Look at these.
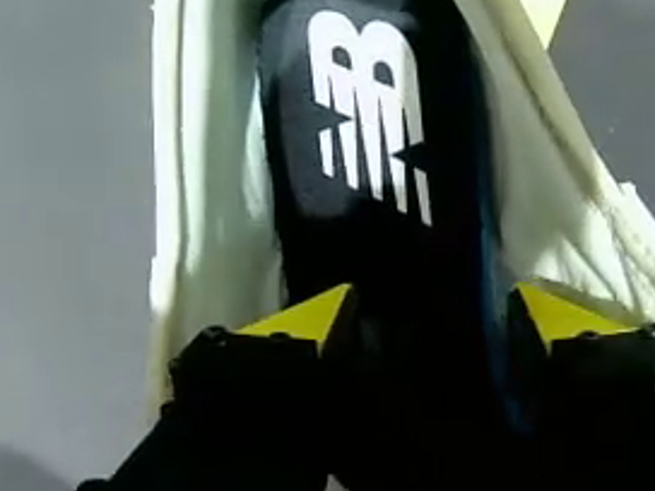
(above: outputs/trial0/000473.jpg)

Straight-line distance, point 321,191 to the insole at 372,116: 2.0 cm.
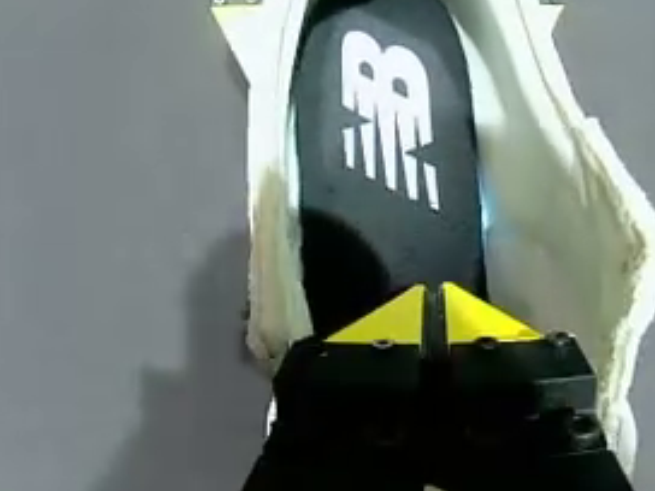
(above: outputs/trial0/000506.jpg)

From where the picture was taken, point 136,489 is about 19.5 cm away.
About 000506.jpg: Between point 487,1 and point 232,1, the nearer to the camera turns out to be point 487,1.
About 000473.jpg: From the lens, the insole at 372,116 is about 10.0 cm away.
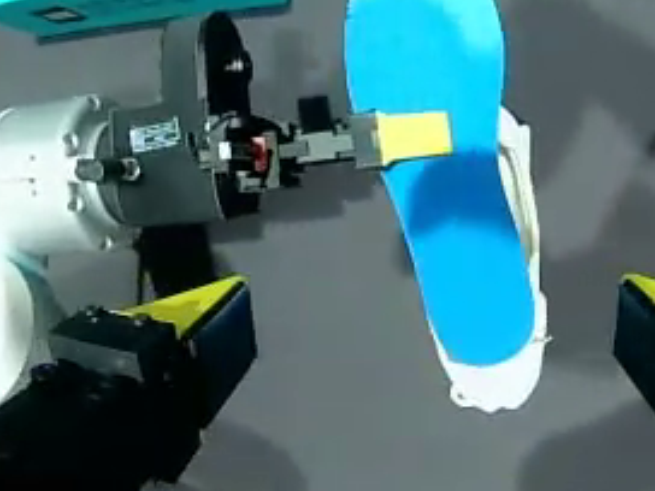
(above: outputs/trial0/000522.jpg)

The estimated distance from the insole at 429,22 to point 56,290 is 59.5 cm.
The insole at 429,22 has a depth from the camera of 25.1 cm.
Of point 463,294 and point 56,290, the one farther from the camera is point 56,290.
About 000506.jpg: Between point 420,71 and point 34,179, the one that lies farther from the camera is point 34,179.
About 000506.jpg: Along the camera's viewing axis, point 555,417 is 7.5 cm out.
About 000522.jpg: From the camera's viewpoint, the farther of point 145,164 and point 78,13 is point 78,13.
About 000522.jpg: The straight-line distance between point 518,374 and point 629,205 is 19.7 cm.
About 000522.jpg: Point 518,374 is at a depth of 43.0 cm.
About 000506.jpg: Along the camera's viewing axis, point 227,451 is 19.4 cm out.
